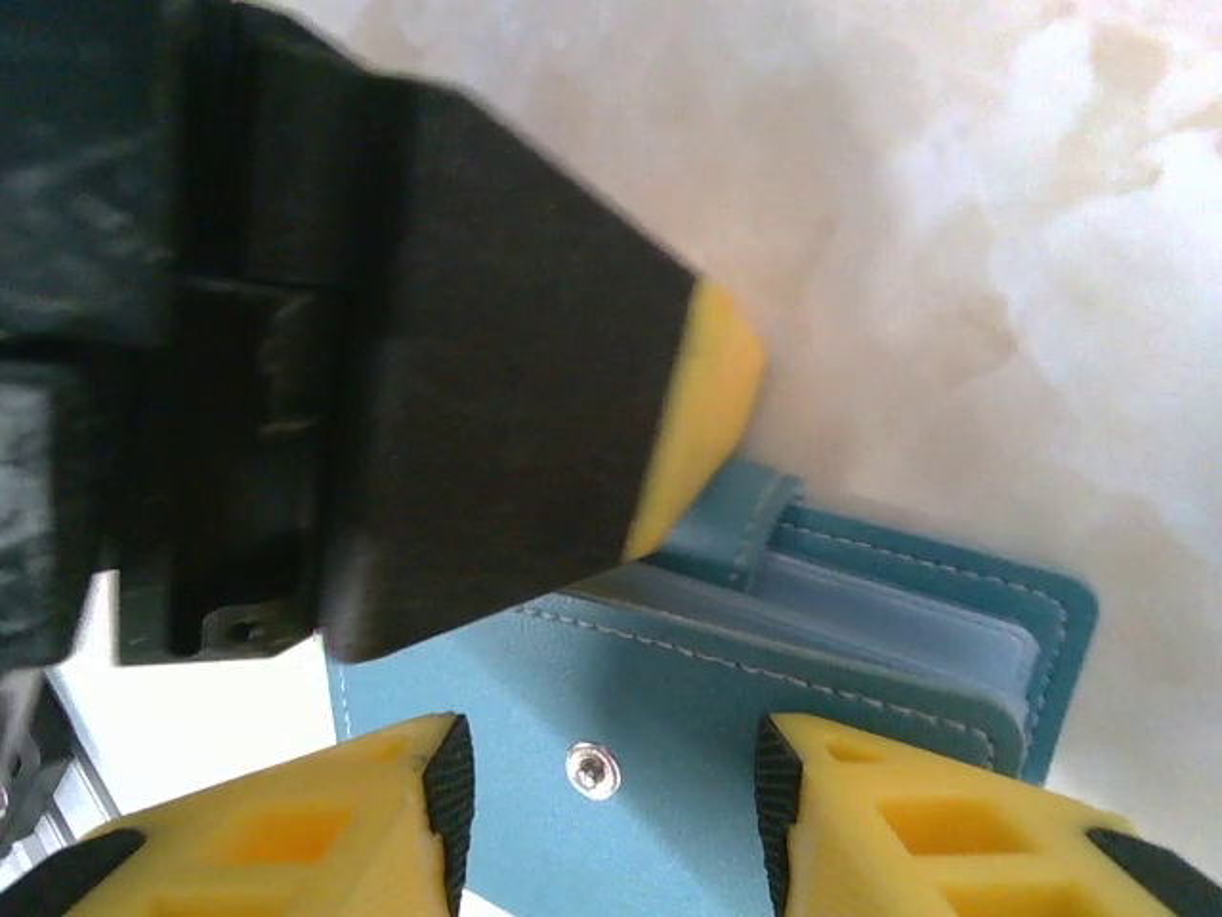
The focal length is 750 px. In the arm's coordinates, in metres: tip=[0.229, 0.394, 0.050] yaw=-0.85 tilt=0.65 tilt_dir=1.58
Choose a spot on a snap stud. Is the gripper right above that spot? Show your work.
Snap stud: at (594, 770)
Going straight down, the gripper lands at: (627, 742)
Offset right in the picture ≈ -0.005 m
Offset up in the picture ≈ -0.006 m
Picture right, in the arm's axes = (cos(yaw), sin(yaw)) = (cos(-0.85), sin(-0.85)) = (0.660, -0.751)
Picture up, in the arm's axes = (-sin(yaw), cos(yaw)) = (0.751, 0.660)
Move = offset right * picture right + offset up * picture up = -0.005 * (0.660, -0.751) + (-0.006) * (0.751, 0.660) = (-0.008, 0.000) m
Goal = tip + move = (0.229, 0.394) + (-0.008, 0.000) = (0.221, 0.394) m
Distance to move = sqrt((-0.008)^2 + 0.000^2) = 0.008 m
Lined up (within 0.02 m)? 0.008 < 0.02, so yes
